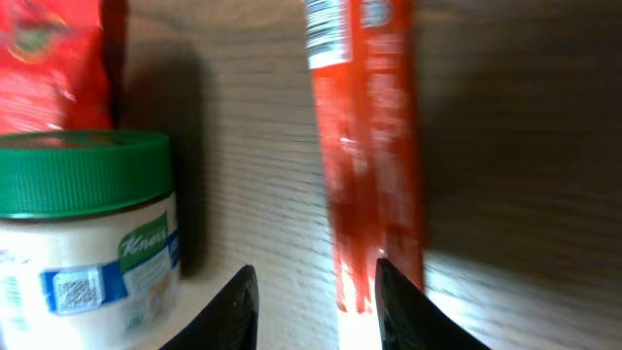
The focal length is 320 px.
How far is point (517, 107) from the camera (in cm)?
8.4
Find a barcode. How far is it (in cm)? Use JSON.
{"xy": [327, 52], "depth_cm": 9.4}
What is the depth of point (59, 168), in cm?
10.0
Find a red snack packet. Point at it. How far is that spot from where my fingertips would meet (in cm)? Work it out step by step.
Where the fingertips would meet: pixel (307, 289), depth: about 9.5 cm
Red snack packet: pixel (360, 53), depth: about 9.0 cm
Ahead = object depth - fingertip depth = 9.0 - 9.5 = -0.5 cm
Right of the fingertips: about 1.5 cm
Down from the fingertips: about -6.9 cm
Straight-line distance = sqrt(ahead^2 + right^2 + down^2) = sqrt((-0.5)^2 + 1.5^2 + (-6.9)^2) = 7.1 cm
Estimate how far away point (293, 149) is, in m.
0.120
